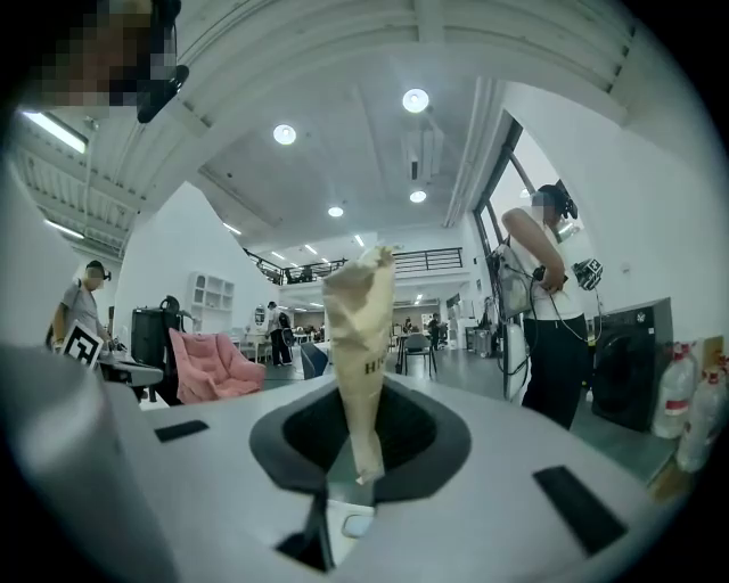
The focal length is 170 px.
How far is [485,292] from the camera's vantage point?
171.56 inches

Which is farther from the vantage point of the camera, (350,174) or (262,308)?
(350,174)

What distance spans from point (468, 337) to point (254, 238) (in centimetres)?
1028.2

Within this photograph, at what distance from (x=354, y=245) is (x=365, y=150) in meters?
4.341

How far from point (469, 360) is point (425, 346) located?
1.600 meters

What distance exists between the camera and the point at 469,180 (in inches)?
152.53

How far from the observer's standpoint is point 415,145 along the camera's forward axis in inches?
134.50

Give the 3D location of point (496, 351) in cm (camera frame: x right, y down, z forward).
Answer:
(309.4, 145.5, 333.1)

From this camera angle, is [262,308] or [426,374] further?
[262,308]

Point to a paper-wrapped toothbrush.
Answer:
[359, 343]

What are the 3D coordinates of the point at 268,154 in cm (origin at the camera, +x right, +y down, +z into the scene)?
(-282.8, -398.9, 389.6)

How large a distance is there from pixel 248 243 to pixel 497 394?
10.454 metres

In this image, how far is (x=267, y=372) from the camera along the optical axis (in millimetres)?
2967

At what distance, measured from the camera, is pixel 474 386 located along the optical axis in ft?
6.404

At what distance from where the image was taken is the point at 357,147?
404.4 centimetres

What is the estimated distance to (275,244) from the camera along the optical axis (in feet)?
26.560

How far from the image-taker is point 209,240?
107.56 inches

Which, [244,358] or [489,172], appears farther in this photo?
[489,172]
